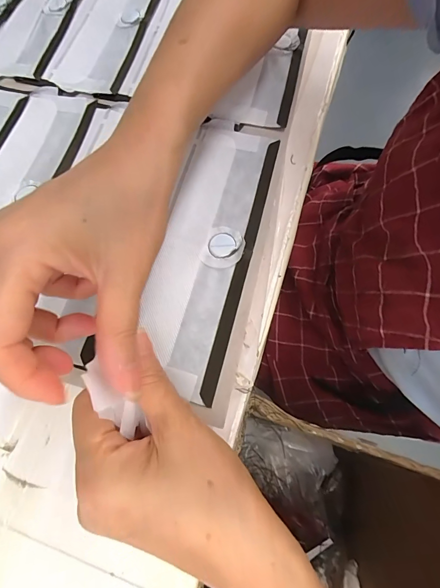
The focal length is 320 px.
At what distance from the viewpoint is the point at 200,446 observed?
16.6cm

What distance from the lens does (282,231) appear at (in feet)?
0.975

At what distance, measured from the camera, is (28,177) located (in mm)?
272

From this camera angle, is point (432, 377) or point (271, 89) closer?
point (432, 377)

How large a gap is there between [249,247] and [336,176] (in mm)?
333

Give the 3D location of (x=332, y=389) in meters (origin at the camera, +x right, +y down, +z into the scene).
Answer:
(0.145, 0.122, 0.436)

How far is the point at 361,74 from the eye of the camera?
1.885 feet

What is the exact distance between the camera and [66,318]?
18.3cm

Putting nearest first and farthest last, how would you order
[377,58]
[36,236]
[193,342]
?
[36,236]
[193,342]
[377,58]

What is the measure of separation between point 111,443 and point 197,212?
182 mm

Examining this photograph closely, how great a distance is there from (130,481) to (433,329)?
0.217 metres

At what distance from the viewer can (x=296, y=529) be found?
1.291ft

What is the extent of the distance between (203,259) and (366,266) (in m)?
0.148

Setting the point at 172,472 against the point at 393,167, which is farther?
the point at 393,167

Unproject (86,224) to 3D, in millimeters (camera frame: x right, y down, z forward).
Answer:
(-59, -31, 139)

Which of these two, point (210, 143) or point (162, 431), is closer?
point (162, 431)

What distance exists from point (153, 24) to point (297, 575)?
0.469 m

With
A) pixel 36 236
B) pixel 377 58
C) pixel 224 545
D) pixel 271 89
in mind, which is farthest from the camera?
pixel 377 58

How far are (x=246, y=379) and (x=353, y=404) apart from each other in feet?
0.810

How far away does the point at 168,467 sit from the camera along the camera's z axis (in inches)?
6.16

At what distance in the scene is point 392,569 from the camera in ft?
1.513

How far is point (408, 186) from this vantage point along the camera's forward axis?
254 millimetres

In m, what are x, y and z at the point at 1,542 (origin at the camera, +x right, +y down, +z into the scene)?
(-0.145, 0.163, 0.219)
